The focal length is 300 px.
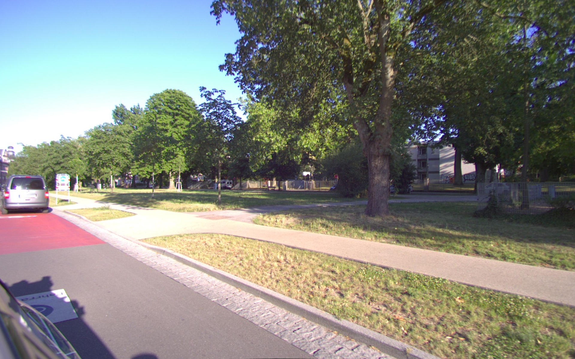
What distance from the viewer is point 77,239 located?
7.93 meters

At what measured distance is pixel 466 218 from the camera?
8951mm

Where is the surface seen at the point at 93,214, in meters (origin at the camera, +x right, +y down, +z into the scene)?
(-8.78, 1.65, 13.84)

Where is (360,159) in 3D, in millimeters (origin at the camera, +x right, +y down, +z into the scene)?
(5474, -1276, 21235)

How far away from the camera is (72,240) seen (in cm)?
789

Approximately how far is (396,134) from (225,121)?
10.00 metres

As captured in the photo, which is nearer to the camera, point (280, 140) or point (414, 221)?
point (414, 221)

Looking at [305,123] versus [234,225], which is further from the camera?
[305,123]

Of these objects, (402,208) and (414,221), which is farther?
(402,208)

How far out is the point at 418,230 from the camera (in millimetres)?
7184

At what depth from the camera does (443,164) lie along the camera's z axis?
61.3 m

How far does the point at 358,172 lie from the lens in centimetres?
2179

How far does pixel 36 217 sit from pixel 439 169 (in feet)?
224

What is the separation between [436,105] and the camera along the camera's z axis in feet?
33.0

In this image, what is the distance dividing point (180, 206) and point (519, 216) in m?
15.2

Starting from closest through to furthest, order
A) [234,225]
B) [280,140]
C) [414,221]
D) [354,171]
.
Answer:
[414,221]
[234,225]
[354,171]
[280,140]

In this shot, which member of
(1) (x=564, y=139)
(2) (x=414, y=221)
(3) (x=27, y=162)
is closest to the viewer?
(2) (x=414, y=221)

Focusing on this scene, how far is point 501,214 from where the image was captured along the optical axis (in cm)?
894

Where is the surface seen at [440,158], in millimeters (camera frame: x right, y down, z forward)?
(32548, -3977, 61689)

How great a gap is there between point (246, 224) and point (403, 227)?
198 inches

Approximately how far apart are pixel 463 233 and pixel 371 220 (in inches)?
92.8

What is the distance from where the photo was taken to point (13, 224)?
10.6m

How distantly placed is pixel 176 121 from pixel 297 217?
166 feet
